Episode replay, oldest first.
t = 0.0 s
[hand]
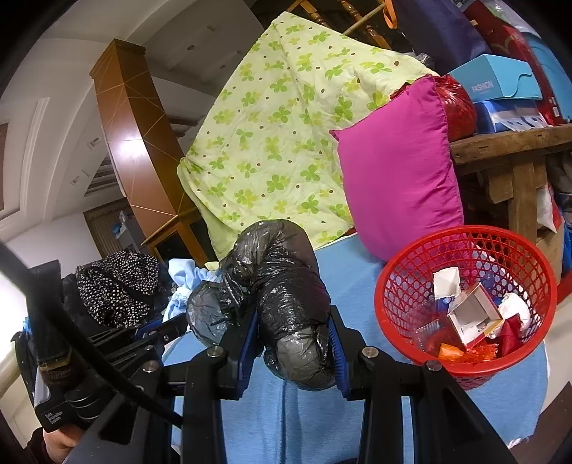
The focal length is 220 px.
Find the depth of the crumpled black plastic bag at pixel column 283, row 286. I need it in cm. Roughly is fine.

11 cm

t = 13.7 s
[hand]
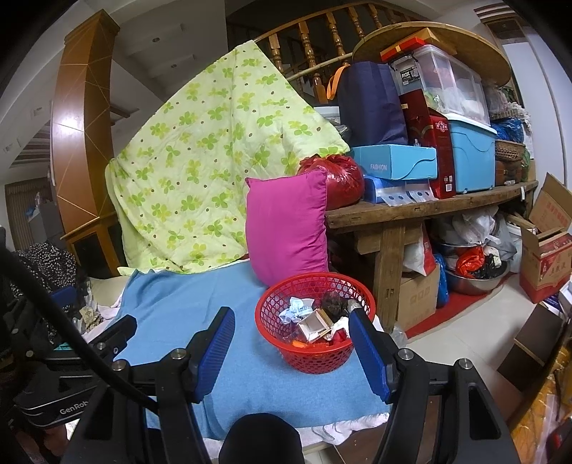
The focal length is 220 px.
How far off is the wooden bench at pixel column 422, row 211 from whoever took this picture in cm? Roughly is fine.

62 cm

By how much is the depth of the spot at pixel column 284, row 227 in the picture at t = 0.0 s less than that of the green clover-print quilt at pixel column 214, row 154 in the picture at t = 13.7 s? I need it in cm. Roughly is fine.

101 cm

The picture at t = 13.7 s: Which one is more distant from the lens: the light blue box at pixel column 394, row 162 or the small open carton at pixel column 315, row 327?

the light blue box

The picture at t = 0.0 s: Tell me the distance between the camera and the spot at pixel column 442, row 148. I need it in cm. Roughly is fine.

24 cm

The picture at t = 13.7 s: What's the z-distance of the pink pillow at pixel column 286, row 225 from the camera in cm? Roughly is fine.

55 cm

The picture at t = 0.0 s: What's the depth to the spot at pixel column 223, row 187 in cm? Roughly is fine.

120 cm

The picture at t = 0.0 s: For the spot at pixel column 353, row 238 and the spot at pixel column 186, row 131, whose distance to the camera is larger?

the spot at pixel column 186, row 131

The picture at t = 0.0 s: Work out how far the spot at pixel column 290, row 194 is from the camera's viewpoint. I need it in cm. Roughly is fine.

112 cm

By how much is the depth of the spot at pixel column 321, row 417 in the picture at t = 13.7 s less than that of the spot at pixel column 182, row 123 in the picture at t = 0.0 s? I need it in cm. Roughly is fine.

283 cm

